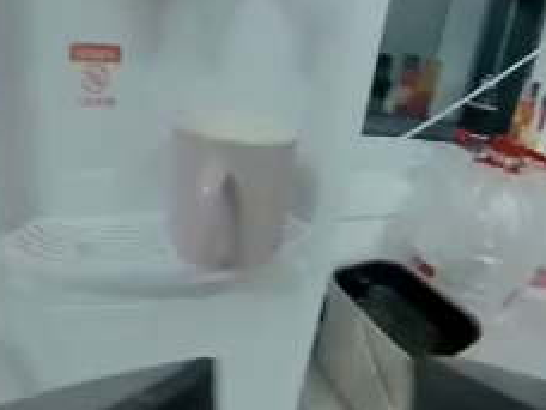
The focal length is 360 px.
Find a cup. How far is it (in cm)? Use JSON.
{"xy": [233, 159], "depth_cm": 19.2}
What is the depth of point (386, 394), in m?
0.520
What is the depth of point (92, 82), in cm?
21.5
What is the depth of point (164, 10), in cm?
21.8
